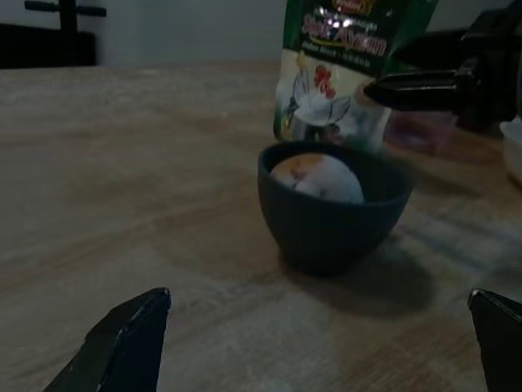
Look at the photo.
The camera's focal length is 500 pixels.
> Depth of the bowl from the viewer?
27.4 centimetres
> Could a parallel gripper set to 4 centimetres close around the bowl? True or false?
False
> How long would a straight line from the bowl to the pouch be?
23.8 centimetres
